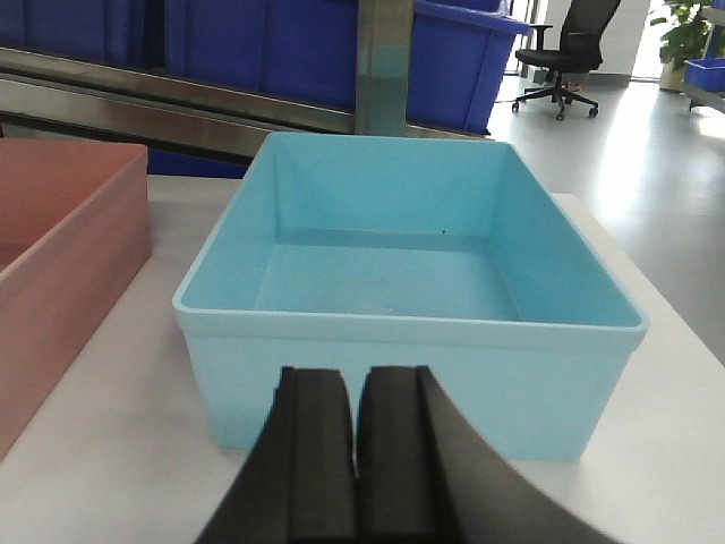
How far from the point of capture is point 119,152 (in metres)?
0.488

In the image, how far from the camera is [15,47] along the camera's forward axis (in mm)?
707

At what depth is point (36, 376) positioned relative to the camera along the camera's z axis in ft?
1.148

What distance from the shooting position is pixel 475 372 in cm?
30.1

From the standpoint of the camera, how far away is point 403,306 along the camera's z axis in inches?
18.62

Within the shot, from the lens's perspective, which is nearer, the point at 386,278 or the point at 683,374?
the point at 683,374

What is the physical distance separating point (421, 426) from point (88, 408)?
13.00 inches

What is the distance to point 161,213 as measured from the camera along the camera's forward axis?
60.5 centimetres

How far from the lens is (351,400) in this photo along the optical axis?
1.033ft

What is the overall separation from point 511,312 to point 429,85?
38.2cm

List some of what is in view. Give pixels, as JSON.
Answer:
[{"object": "office chair", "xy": [566, 58]}]

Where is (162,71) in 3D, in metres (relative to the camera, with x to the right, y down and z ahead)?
(-0.257, -0.234, 0.729)

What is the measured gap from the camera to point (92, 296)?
41.1 cm

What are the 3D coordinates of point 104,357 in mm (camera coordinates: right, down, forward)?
(-183, 75, 403)

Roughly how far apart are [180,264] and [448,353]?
310 millimetres

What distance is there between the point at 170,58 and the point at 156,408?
1.685 feet

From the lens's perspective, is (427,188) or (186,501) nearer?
(186,501)

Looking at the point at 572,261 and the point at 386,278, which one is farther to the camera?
the point at 386,278
